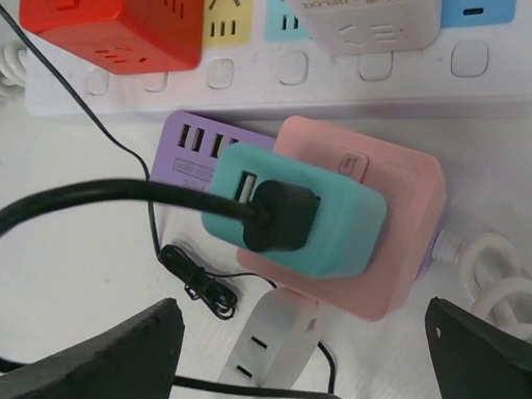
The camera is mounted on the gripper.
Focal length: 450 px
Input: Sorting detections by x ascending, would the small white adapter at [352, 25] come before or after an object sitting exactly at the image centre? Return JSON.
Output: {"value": "after"}
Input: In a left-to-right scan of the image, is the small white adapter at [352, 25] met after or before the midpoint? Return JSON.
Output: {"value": "after"}
